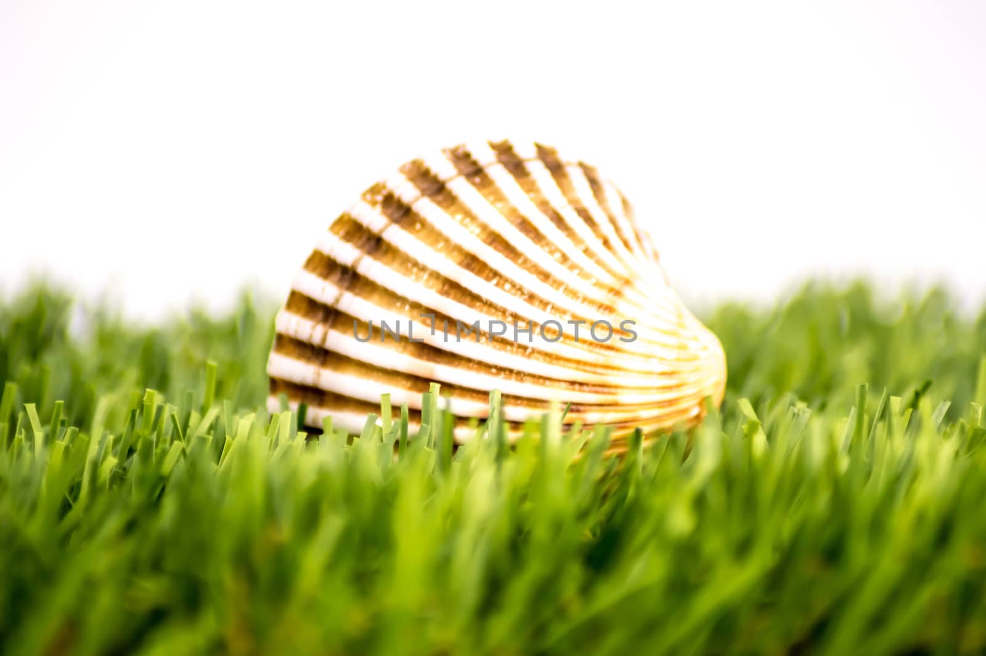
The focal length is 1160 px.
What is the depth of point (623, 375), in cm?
11.9
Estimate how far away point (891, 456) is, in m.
0.106
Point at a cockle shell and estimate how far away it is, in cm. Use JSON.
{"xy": [492, 275], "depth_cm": 12.1}
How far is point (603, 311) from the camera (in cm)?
12.1
